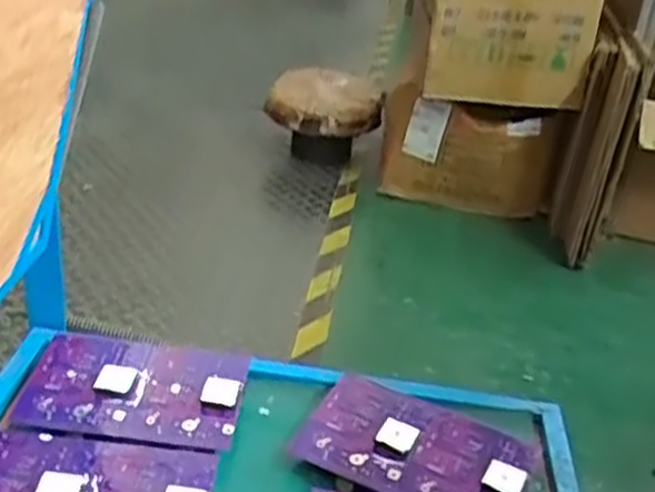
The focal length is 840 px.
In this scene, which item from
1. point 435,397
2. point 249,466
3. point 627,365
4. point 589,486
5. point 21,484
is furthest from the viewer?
point 627,365

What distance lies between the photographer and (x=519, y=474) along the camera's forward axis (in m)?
0.719

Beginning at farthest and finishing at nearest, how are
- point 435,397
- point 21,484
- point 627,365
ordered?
point 627,365 → point 435,397 → point 21,484

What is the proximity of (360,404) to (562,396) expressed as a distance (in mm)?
659

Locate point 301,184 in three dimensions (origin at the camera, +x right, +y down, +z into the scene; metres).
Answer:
(-0.058, -0.139, 1.879)

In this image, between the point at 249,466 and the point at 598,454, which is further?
the point at 598,454

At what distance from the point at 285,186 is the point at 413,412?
1.101m

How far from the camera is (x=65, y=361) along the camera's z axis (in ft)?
2.691

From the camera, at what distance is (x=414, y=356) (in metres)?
1.344

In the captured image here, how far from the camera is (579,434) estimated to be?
3.894 feet

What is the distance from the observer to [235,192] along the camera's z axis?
1697mm

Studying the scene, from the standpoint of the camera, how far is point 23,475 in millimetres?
673

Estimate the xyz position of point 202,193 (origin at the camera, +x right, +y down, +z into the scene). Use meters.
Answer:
(-0.255, -0.108, 1.710)

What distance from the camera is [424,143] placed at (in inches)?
72.40

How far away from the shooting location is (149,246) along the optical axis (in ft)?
5.160

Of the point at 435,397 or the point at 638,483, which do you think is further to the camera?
the point at 638,483

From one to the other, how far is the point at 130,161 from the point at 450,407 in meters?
1.220

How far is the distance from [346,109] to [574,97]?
1.781 feet

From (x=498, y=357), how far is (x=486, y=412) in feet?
1.754

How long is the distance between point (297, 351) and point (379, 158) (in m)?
0.666

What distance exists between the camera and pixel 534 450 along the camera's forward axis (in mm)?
771

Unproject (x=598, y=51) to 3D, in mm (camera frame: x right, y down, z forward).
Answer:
(494, -353, 1538)

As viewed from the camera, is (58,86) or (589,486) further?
(589,486)
